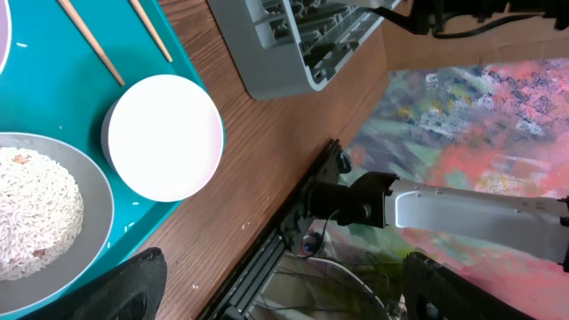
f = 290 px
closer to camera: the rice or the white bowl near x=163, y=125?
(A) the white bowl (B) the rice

B

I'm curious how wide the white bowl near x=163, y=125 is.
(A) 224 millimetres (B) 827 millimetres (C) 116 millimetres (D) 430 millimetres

C

